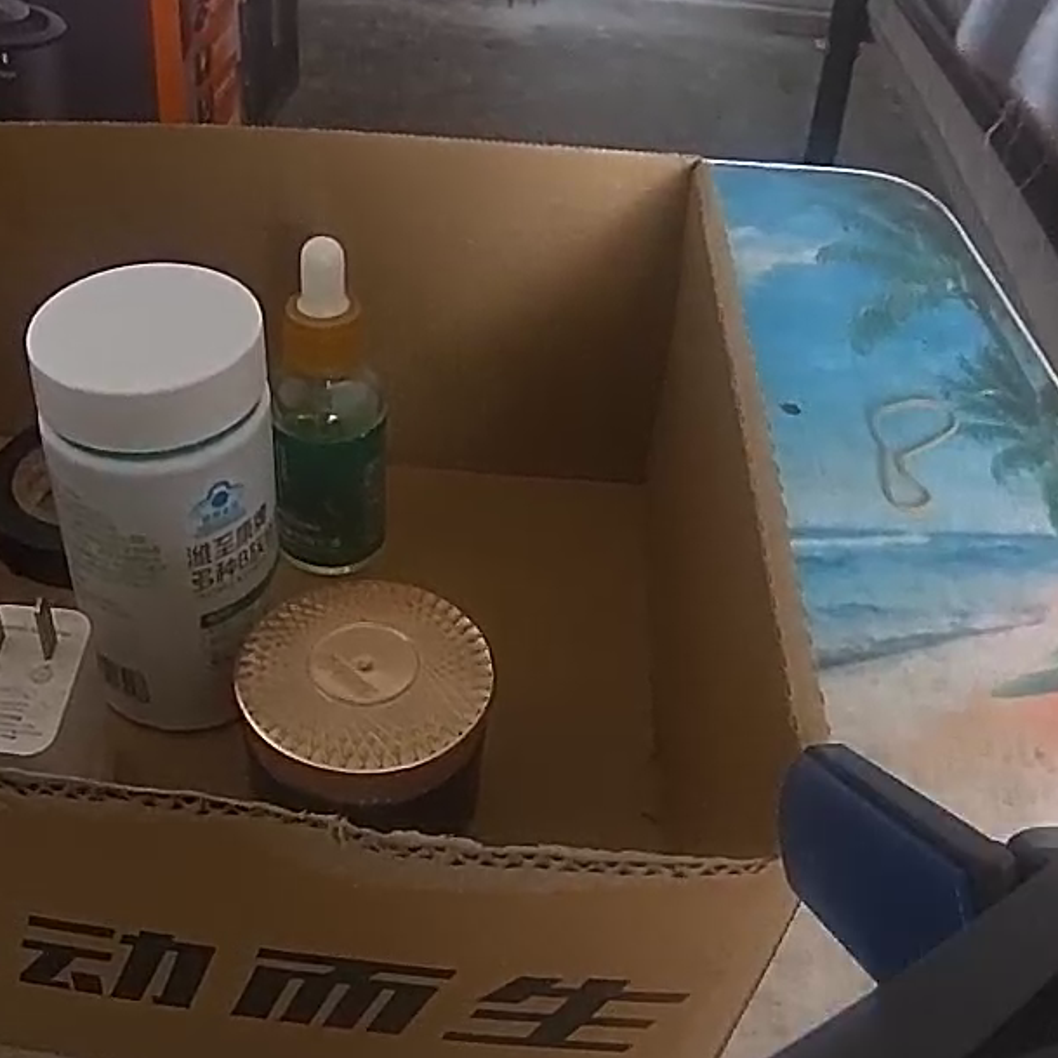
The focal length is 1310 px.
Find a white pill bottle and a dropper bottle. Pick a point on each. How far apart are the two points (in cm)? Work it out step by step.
White pill bottle: at (152, 482), depth ≈ 26.5 cm
Dropper bottle: at (330, 447), depth ≈ 33.3 cm
Gap across the image ≈ 3.5 cm
Depth gap = 33.3 - 26.5 = 6.8 cm
Straight-line distance = sqrt(gap across the image^2 + depth gap^2) = sqrt(3.5^2 + 6.8^2) = 7.6 cm
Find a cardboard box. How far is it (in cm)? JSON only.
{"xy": [209, 933], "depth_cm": 19.6}
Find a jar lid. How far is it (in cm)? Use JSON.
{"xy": [365, 673], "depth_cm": 27.5}
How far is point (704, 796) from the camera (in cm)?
24.2
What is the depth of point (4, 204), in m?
0.359
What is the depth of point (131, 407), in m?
0.254
